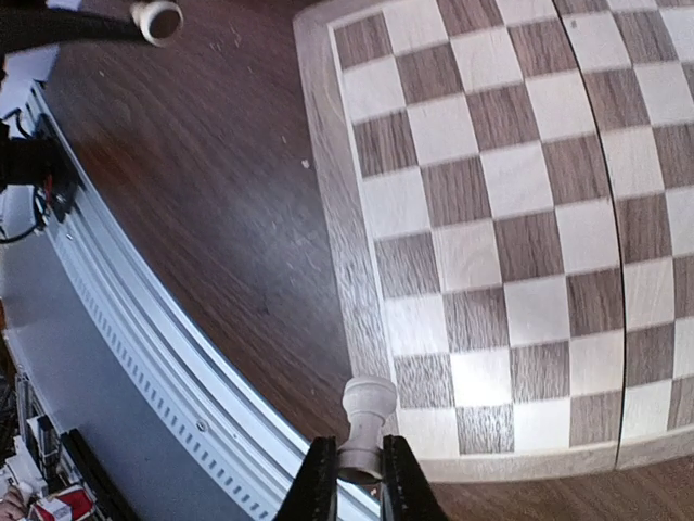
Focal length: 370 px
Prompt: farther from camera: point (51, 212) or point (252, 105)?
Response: It's point (51, 212).

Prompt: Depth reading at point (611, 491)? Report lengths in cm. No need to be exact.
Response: Its depth is about 16 centimetres.

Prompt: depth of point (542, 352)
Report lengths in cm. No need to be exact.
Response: I'd estimate 15 centimetres.

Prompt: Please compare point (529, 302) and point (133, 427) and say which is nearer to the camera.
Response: The nearer one is point (529, 302).

